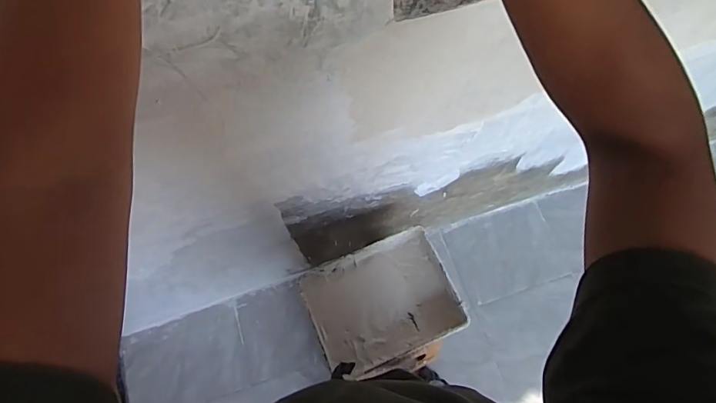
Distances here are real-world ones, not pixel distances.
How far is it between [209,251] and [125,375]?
704 millimetres

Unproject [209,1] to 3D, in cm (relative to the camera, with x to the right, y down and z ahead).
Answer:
(-15.0, -20.1, 45.0)

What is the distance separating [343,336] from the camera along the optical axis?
42.12 inches

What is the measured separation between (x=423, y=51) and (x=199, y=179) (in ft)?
1.422

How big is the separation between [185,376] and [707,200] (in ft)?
5.008

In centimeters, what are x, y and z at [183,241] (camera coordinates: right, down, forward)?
(-39.3, 9.1, 101.2)

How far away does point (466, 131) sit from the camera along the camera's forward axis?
943 mm

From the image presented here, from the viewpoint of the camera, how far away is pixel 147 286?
1.165 meters

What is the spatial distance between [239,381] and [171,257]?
619 millimetres

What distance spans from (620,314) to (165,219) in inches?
32.27

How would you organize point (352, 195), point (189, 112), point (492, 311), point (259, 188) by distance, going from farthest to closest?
point (492, 311) > point (352, 195) > point (259, 188) > point (189, 112)

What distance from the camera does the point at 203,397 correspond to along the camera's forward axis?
1.451m

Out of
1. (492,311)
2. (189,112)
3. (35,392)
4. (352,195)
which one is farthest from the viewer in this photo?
(492,311)

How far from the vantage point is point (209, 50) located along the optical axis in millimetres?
510

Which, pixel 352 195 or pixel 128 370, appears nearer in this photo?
pixel 352 195

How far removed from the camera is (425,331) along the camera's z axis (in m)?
1.107

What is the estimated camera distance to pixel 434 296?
1.118 meters

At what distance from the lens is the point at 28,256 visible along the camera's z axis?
24.0 cm

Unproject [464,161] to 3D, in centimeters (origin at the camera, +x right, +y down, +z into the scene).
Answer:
(26.1, -9.9, 109.6)

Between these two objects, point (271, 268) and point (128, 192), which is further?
point (271, 268)

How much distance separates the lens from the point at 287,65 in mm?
568

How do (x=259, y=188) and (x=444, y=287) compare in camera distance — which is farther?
(x=444, y=287)

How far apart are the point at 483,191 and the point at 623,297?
1.162 metres
